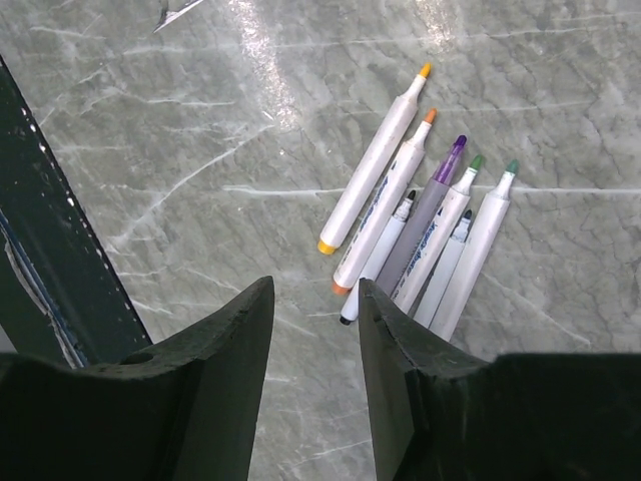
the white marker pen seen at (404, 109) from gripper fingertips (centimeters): 10.6
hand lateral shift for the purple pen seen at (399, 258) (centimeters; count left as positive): -4.4
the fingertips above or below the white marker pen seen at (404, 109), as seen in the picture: below
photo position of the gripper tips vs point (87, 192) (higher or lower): lower
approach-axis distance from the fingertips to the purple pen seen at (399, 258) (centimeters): 5.0
